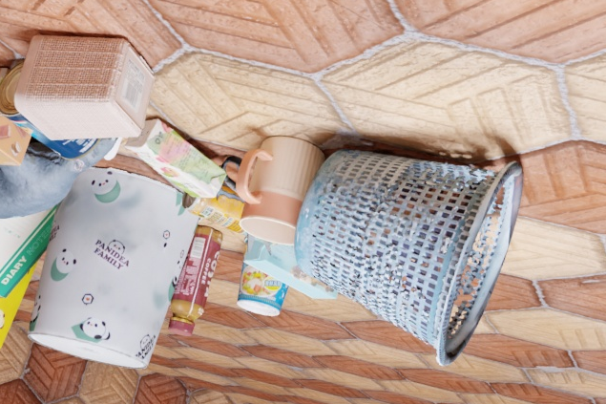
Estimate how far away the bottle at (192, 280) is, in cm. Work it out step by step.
Edge pixels: (209, 227), (179, 335)
True span: about 18.1 cm
Span in the image = sqrt((209 - 179)^2 + (335 - 227)^2) = 112 px
Focal length: about 880 px
Depth = focal length * true span / span in the image = 880 * 18.1 / 112 = 142.2 cm
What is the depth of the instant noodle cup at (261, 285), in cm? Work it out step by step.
Edge pixels: (239, 283), (284, 299)
True span: about 7.7 cm
Span in the image = sqrt((284 - 239)^2 + (299 - 283)^2) = 48 px
Depth = focal length * true span / span in the image = 880 * 7.7 / 48 = 141.2 cm
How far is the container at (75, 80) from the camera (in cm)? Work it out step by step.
Edge pixels: (16, 85), (152, 85)
True span: about 14.2 cm
Span in the image = 152 - 16 = 136 px
Depth = focal length * true span / span in the image = 880 * 14.2 / 136 = 91.9 cm
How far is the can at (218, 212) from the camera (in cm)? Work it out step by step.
Edge pixels: (183, 202), (243, 202)
True span: about 8.2 cm
Span in the image = 243 - 183 = 60 px
Depth = focal length * true span / span in the image = 880 * 8.2 / 60 = 120.3 cm
